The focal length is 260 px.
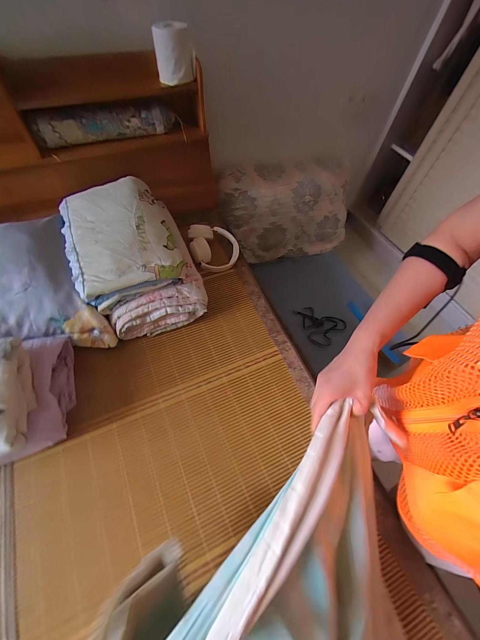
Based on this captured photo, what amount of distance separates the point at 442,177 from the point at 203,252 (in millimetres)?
1288

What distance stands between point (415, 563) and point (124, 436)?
0.687 metres

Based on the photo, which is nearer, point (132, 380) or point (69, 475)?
point (69, 475)

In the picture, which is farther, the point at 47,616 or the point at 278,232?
the point at 278,232

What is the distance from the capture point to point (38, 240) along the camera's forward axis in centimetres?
68.1

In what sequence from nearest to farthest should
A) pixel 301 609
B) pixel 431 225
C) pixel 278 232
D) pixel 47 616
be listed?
pixel 301 609, pixel 47 616, pixel 278 232, pixel 431 225

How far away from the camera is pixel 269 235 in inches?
48.19

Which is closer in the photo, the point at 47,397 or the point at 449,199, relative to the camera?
the point at 47,397

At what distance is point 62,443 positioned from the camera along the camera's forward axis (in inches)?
22.89

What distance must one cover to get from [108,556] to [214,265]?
779 mm

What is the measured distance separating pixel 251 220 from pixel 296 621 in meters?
1.149

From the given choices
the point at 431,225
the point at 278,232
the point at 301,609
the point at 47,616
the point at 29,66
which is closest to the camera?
the point at 301,609

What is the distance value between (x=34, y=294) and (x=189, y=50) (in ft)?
2.447

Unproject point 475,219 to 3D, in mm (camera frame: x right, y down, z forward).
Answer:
(282, -120, 306)

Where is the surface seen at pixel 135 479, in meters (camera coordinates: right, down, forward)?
(-0.232, 0.357, 0.572)

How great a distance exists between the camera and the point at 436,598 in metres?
0.509

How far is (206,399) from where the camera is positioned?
0.673 meters

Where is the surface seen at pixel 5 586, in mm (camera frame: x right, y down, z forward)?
(-434, 492, 473)

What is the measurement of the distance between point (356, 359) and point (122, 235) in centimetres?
65.2

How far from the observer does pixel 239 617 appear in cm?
28.1

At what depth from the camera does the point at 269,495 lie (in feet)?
1.896

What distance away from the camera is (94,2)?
0.689 meters

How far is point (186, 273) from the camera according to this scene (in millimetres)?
716
